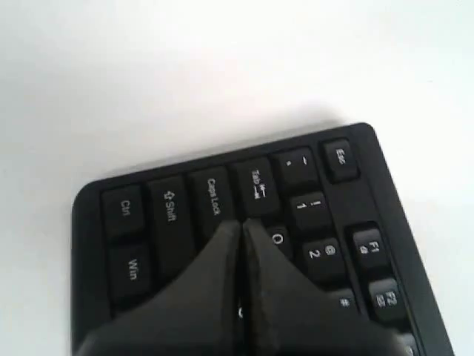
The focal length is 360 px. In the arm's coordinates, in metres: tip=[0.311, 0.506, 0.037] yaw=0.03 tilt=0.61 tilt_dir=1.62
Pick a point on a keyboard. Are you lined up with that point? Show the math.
Keyboard: at (320, 190)
Where the gripper would land, going straight down: (238, 263)
Gap right in the picture ~ 0.033 m
Gap up in the picture ~ 0.030 m
Picture right, in the arm's axes = (cos(yaw), sin(yaw)) = (cos(0.03), sin(0.03)) = (1.000, 0.030)
Picture up, in the arm's axes = (-sin(yaw), cos(yaw)) = (-0.030, 1.000)
Move = gap right * picture right + gap up * picture up = 0.033 * (1.000, 0.030) + 0.030 * (-0.030, 1.000) = (0.032, 0.031) m
Goal = tip + move = (0.311, 0.506) + (0.032, 0.031) = (0.343, 0.537) m
Distance to move = sqrt(0.032**2 + 0.031**2) = 0.045 m
Lined up (within 0.02 m)? 0.045 >= 0.02, so no
